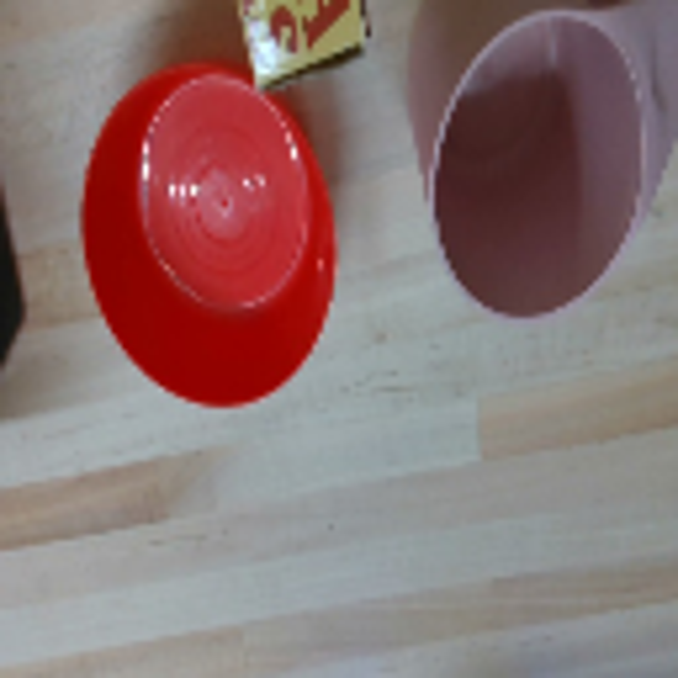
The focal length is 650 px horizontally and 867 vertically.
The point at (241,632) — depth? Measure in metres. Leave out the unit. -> 0.441
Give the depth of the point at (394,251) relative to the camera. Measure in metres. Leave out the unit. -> 0.354
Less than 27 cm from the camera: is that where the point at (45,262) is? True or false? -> False
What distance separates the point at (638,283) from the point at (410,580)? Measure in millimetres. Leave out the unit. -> 195
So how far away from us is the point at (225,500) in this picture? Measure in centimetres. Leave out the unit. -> 40.5
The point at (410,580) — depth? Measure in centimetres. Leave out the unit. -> 42.9
